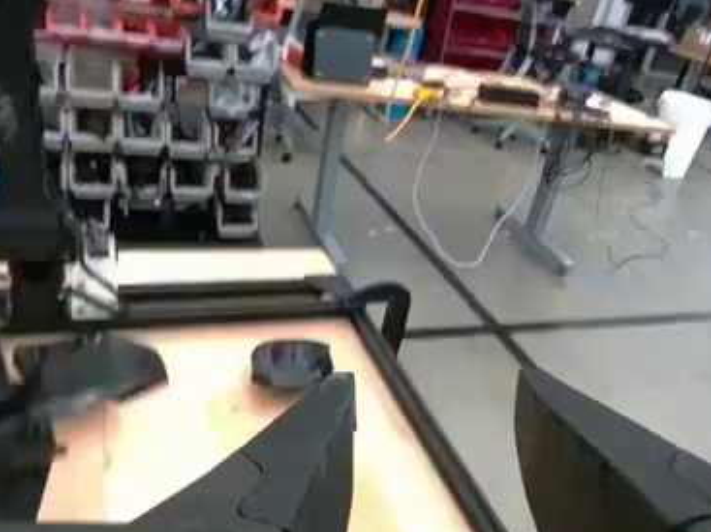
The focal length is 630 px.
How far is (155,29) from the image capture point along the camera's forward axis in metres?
2.101

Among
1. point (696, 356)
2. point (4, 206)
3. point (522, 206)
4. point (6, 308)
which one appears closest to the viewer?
point (4, 206)

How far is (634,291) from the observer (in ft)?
9.790

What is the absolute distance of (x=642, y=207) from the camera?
13.200 feet

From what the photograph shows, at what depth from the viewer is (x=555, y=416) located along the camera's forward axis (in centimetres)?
8.5

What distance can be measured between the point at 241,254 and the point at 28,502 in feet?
2.112

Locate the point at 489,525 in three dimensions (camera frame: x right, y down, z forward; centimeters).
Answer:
(11.8, 22.9, 54.1)

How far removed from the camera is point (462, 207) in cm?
354.3

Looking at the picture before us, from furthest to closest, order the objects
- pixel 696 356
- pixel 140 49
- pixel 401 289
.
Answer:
pixel 696 356
pixel 140 49
pixel 401 289

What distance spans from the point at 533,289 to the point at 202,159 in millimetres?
1548

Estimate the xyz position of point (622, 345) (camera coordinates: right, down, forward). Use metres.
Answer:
(1.102, 0.328, 2.544)

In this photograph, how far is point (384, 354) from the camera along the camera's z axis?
29.16 inches

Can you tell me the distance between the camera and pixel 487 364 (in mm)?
2259

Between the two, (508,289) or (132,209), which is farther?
(508,289)

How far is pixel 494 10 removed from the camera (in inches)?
185.12

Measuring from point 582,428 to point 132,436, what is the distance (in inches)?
22.58

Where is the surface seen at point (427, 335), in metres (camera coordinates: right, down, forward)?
(0.271, 0.265, 2.359)

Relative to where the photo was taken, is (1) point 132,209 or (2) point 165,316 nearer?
(2) point 165,316

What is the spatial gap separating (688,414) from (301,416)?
8.127 ft

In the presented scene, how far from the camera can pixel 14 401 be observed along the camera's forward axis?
264 mm

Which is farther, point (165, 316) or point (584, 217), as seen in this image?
point (584, 217)

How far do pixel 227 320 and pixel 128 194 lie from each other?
5.479ft

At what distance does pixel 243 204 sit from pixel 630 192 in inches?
116.01
